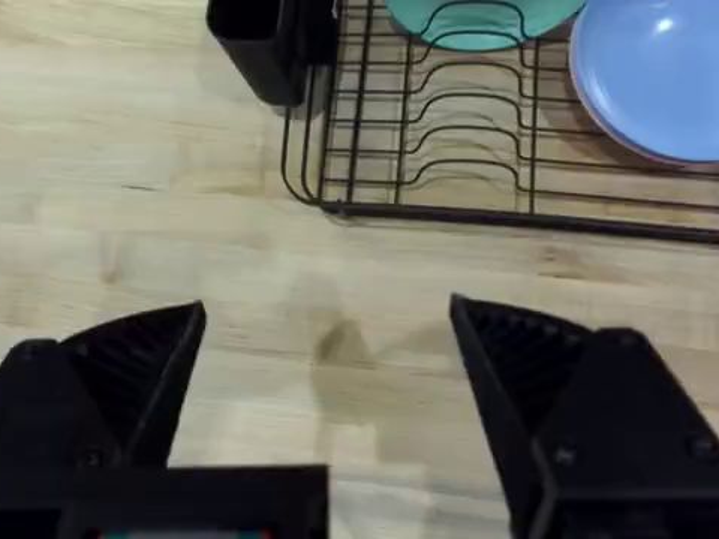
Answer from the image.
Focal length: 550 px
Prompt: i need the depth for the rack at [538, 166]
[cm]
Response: Approximately 48.1 cm.

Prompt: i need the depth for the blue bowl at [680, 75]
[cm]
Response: Approximately 45.8 cm.

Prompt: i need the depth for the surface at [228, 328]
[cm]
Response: Approximately 46.6 cm.

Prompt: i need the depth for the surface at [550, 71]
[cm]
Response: Approximately 49.3 cm.

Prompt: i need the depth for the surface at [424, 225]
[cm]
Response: Approximately 47.4 cm.

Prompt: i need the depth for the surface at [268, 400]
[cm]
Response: Approximately 45.7 cm.

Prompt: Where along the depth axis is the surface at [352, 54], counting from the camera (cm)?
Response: Roughly 50.0 cm.

